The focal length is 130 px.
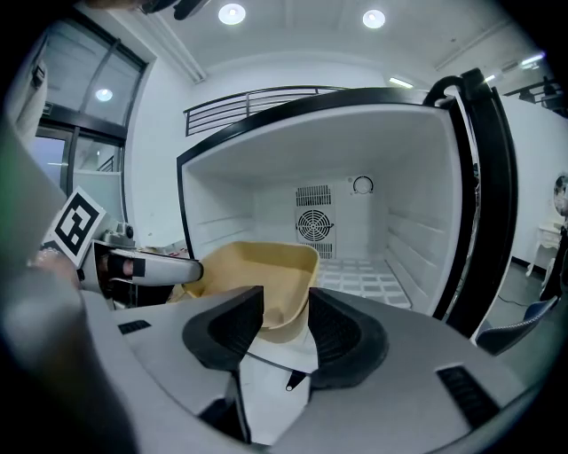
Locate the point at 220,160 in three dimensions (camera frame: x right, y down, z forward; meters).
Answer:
(-0.106, -0.102, 0.194)

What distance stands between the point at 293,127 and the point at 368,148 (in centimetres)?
12.6

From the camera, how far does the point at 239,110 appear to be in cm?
230.1

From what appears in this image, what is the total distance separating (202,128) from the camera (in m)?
2.384

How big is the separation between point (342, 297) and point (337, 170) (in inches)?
11.20

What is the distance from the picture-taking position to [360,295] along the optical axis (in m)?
0.182

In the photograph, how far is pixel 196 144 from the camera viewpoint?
175mm

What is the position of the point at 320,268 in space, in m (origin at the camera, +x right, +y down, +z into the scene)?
(0.081, 0.103, 0.295)

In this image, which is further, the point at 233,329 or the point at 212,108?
the point at 212,108

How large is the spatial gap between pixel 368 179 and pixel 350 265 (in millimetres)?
203

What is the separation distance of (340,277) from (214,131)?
3.316 metres

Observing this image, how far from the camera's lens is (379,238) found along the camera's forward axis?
0.916 feet

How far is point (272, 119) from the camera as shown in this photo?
0.404 ft

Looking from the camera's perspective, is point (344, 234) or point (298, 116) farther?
point (344, 234)

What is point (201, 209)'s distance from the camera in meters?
0.235

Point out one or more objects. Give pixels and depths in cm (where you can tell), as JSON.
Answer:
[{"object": "white grid floor", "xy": [368, 275], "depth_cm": 23.4}, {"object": "mini fridge", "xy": [417, 248]}, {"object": "round fan grille", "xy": [312, 223], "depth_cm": 33.0}]

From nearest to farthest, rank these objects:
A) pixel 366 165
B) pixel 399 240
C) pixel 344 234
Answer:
pixel 399 240, pixel 366 165, pixel 344 234

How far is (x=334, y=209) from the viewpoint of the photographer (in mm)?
316
